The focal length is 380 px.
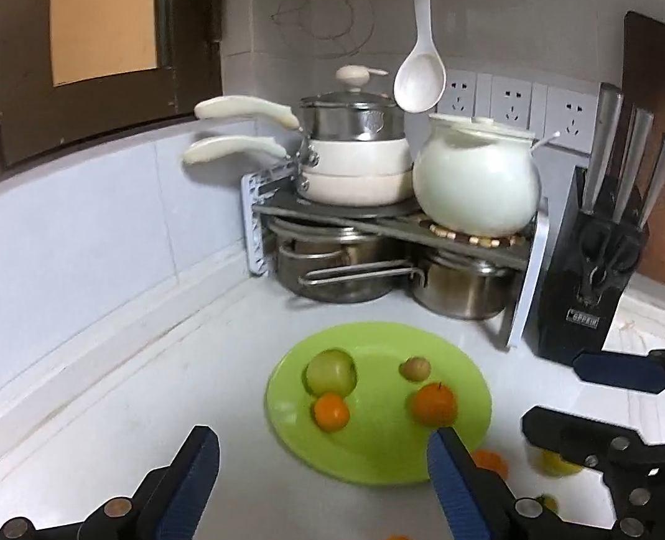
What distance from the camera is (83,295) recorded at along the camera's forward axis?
37.0 centimetres

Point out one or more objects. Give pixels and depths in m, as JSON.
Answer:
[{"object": "green plate", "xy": [470, 409], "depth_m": 0.338}]

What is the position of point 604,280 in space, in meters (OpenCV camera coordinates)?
(0.306, -0.002, 0.353)

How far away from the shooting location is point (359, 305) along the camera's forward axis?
1.759 feet

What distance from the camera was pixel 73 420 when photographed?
32.6 cm

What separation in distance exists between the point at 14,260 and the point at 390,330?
1.412 feet

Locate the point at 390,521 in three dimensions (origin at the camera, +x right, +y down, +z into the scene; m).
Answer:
(0.047, 0.193, 0.248)

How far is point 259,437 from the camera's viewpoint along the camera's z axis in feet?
1.074

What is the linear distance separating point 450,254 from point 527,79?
30.6 centimetres

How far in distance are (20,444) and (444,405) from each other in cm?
45.4

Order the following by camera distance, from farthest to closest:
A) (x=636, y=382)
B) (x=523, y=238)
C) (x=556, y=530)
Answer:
(x=523, y=238), (x=636, y=382), (x=556, y=530)

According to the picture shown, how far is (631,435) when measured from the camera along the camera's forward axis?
0.096 m

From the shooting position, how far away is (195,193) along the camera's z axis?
0.490 metres

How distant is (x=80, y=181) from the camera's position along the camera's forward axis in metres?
0.341

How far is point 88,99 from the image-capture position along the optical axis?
1.223 ft

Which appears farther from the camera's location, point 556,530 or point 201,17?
point 201,17

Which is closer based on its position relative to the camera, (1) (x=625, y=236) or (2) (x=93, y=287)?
(1) (x=625, y=236)

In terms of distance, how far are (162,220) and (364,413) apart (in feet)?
1.111
